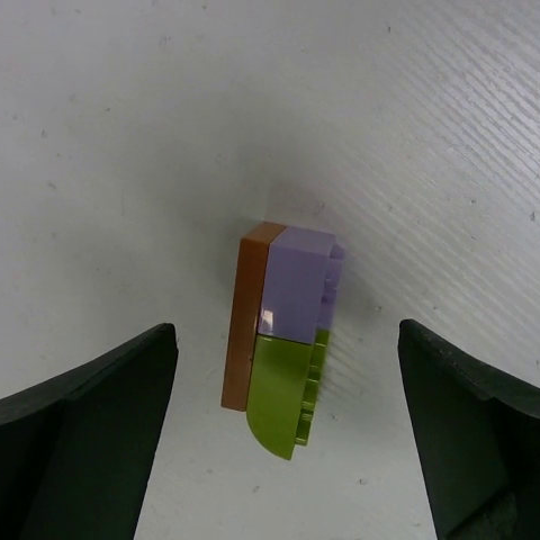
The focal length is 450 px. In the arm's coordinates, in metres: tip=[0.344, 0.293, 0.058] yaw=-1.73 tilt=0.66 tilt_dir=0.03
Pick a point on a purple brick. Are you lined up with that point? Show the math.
Purple brick: at (298, 255)
Spot straight below the gripper: (287, 330)
Error right in the image ~ 0.005 m
Error up in the image ~ 0.026 m
Image right, in the arm's axes = (cos(yaw), sin(yaw)) = (cos(-1.73), sin(-1.73)) = (-0.159, -0.987)
Image up, in the arm's axes = (-sin(yaw), cos(yaw)) = (0.987, -0.159)
Move = error right * image right + error up * image up = 0.005 * (-0.159, -0.987) + 0.026 * (0.987, -0.159) = (0.025, -0.009) m
Target = tip + move = (0.344, 0.293) + (0.025, -0.009) = (0.369, 0.284) m
Distance to move = sqrt(0.025**2 + (-0.009)**2) = 0.027 m
Lined up (within 0.02 m)? 0.027 >= 0.02, so no
